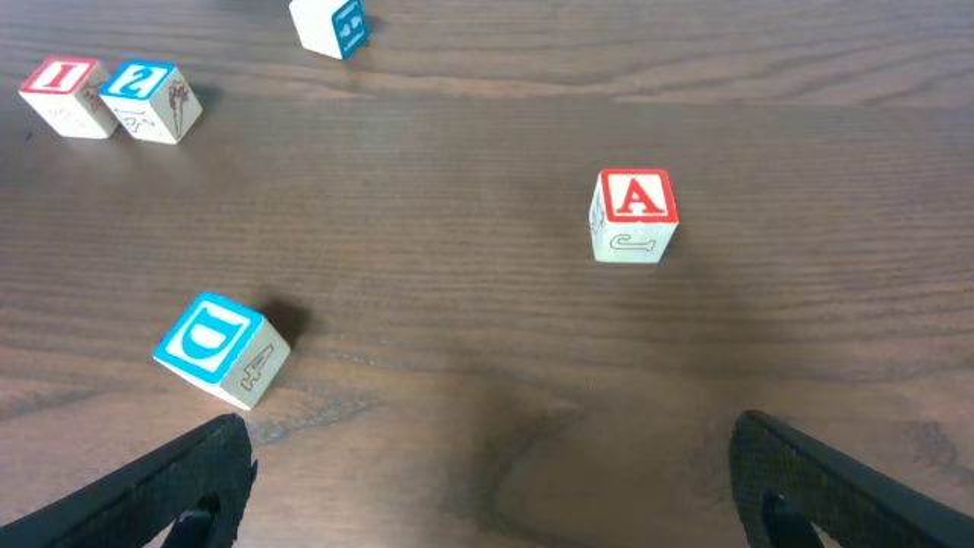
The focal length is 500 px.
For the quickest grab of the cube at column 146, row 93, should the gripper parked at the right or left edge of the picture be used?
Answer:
Left.
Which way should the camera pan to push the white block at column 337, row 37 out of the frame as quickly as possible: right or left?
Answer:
Right.
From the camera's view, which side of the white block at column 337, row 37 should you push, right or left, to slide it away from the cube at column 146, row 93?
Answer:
Left.
